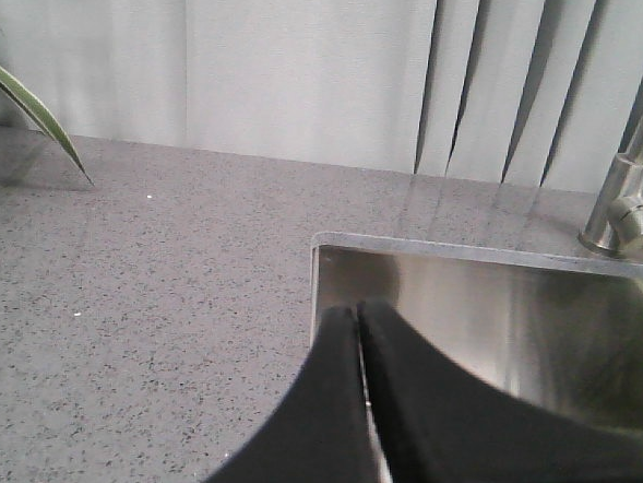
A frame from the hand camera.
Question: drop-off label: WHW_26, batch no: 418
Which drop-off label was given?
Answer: The drop-off label is WHW_26.

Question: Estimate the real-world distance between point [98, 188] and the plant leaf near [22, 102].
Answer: Roughly 4.2 inches

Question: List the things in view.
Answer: A metal sink, part of a metal faucet, a speckled countertop, a green leaf, a white pleated backdrop and the dark gripper fingers.

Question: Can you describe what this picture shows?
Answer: It's a wrist camera view of a speckled countertop with an inset metal sink, a white curtain-like backdrop behind it and dark gripper fingers in the foreground.

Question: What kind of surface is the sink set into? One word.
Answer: Countertop

